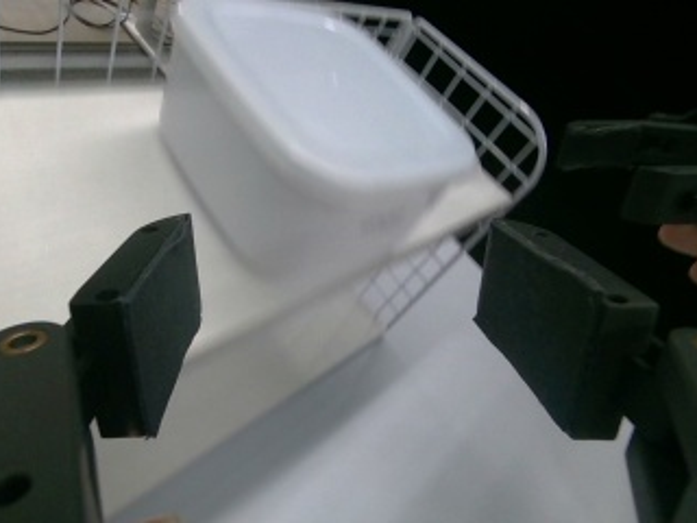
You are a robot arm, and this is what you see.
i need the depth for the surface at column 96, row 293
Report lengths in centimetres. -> 7.3 centimetres, roughly.
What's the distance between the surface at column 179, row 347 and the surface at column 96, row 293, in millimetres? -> Roughly 27 millimetres in a straight line.
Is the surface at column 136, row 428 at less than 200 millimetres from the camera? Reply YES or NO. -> YES
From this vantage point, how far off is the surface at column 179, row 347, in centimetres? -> Estimated at 9.5 centimetres.
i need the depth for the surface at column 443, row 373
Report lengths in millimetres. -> About 503 millimetres from the camera.
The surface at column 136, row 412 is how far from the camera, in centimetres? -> Somewhere near 7.6 centimetres.
